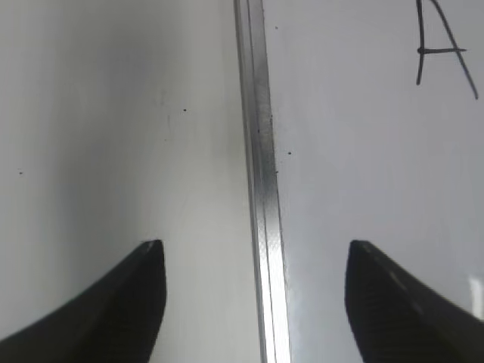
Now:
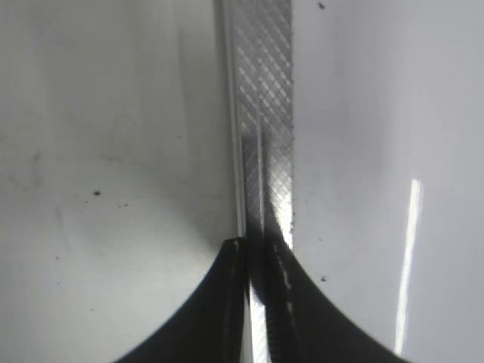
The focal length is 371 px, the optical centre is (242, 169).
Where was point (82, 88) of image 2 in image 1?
[184, 64]
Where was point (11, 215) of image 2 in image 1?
[149, 117]
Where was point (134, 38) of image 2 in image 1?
[205, 46]
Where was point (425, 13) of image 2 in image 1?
[322, 37]
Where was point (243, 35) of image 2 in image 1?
[246, 44]
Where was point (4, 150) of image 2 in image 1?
[152, 88]
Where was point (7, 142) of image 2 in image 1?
[154, 85]
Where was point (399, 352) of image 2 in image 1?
[340, 217]
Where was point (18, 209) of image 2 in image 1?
[152, 114]
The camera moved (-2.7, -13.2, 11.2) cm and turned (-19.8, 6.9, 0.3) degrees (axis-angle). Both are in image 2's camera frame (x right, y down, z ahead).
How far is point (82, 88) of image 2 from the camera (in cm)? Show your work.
In image 1: (184, 64)
Lens distortion: small
Corrected for the turn = (184, 64) rotated by (19.8, -6.9, -0.3) degrees = (120, -102)
Parallax in y = -102 - 88 = -190 px
Pixels from centre = -102 - 169 = -271 px
Depth = (focal length · move down - pixels from centre · move ahead) / parallax = (371 · (-13.2) - (-271) · 11.2) / (-190) = (-4897.2 - (-3035.2)) / (-190) = -1862 / (-190) = 9.8 cm
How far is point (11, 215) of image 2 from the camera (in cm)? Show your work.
In image 1: (149, 117)
Lens distortion: small
Corrected for the turn = (149, 117) rotated by (19.8, -6.9, -0.3) degrees = (84, -31)
Parallax in y = -31 - 215 = -246 px
Pixels from centre = -31 - 169 = -200 px
Depth = (focal length · move down - pixels from centre · move ahead) / parallax = (371 · (-13.2) - (-200) · 11.2) / (-246) = (-4897.2 - (-2240)) / (-246) = -2657.2 / (-246) = 10.8 cm
